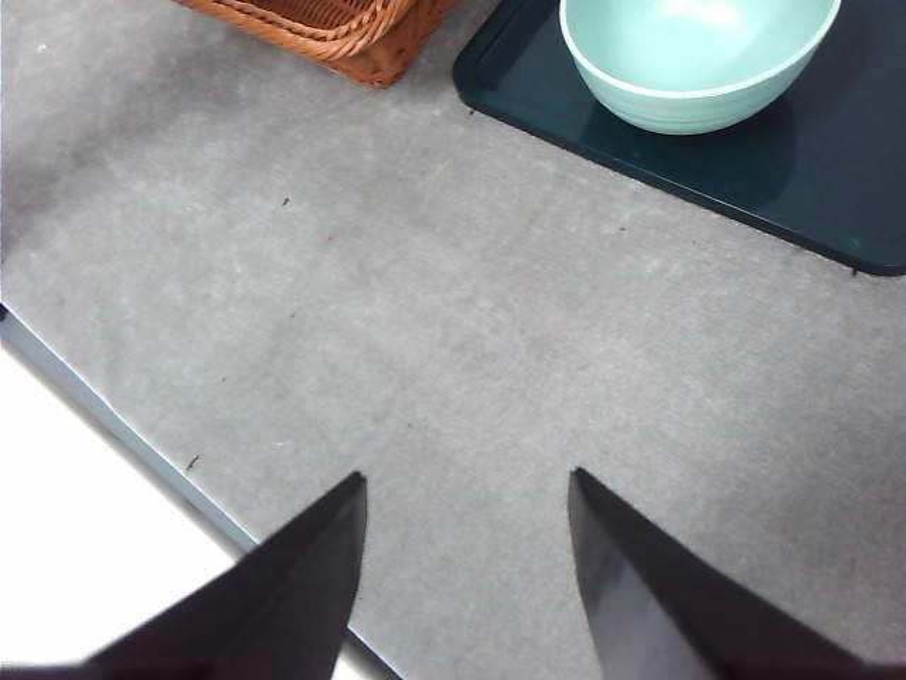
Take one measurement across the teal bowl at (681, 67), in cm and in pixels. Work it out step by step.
Physical span ~ 9.5 cm
Edges: (578, 67), (804, 67)
Span in the image = 804 - 578 = 226 px
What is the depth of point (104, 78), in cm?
47.5
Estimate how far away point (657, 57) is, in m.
0.343
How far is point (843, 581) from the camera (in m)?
0.242
